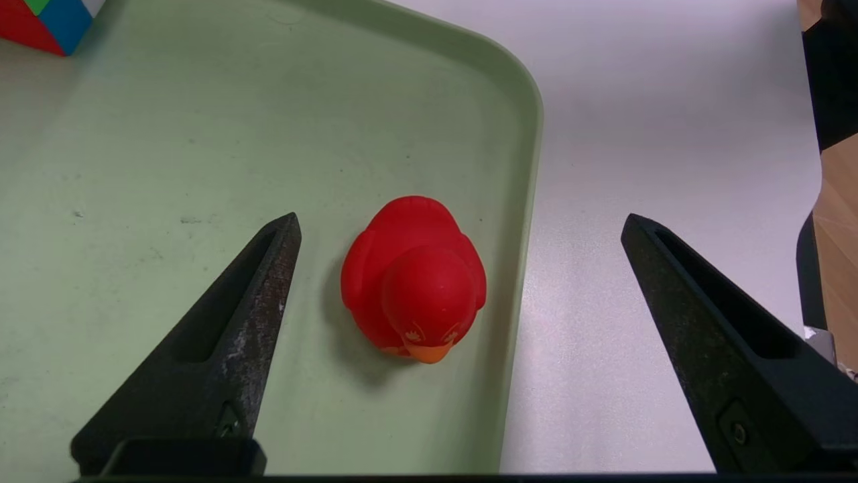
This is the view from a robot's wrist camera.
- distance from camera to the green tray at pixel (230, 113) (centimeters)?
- 16 centimeters
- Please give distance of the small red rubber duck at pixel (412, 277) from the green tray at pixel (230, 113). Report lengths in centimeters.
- 10 centimeters
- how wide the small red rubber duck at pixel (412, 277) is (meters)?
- 0.04 meters
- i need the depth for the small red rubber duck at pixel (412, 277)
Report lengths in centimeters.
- 11 centimeters
